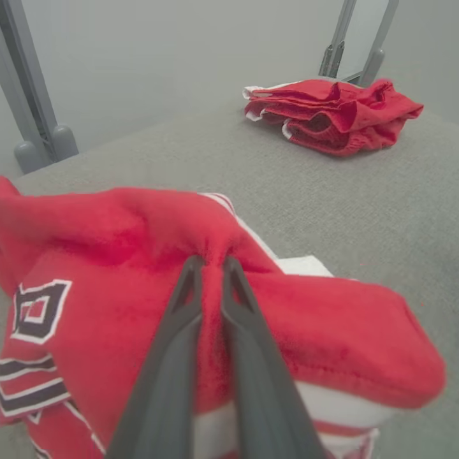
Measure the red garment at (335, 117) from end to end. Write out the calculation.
True size ≈ 19.0 cm
Endpoints: (246, 117), (410, 118)
Size in the image = √((410 - 246)² + (118 - 117)²) = 164 px
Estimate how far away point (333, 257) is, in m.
0.24
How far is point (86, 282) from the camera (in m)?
0.13
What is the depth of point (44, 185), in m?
0.29
